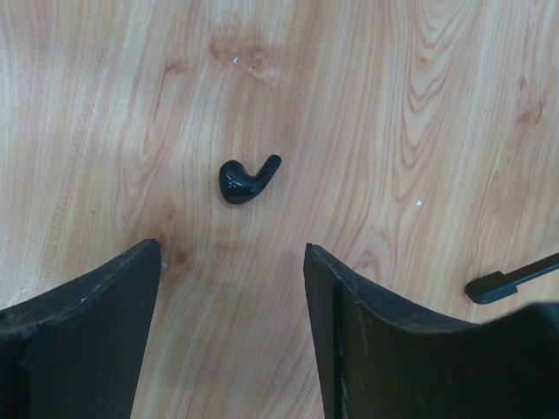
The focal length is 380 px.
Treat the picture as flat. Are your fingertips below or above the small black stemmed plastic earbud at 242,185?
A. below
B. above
A. below

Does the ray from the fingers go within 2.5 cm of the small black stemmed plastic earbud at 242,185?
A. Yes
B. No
A. Yes

